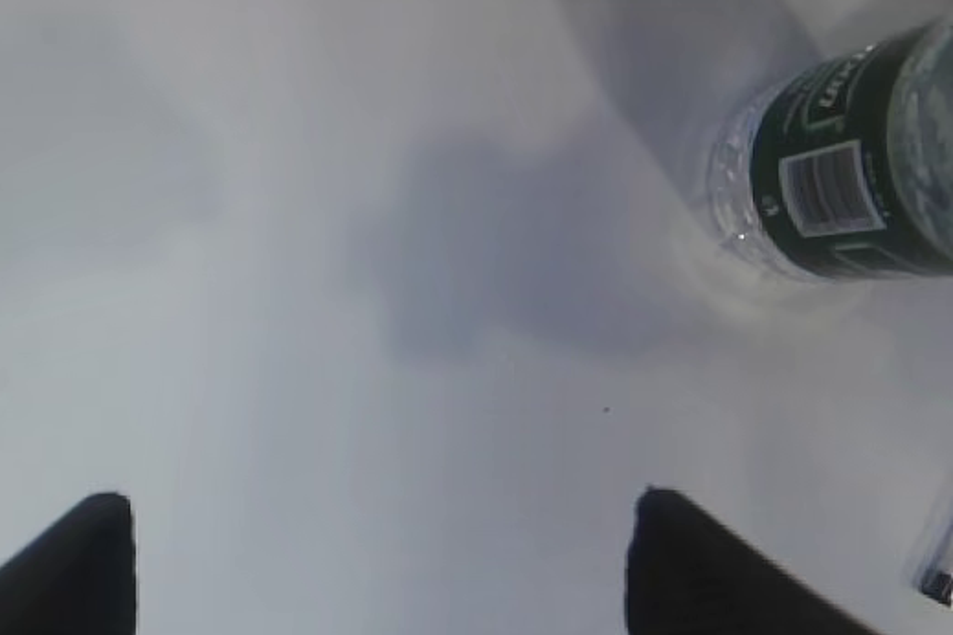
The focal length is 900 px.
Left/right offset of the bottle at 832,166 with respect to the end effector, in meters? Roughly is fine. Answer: right by 0.10 meters
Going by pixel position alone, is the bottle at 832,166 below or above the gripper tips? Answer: above
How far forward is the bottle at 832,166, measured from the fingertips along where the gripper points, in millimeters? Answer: 107 millimeters
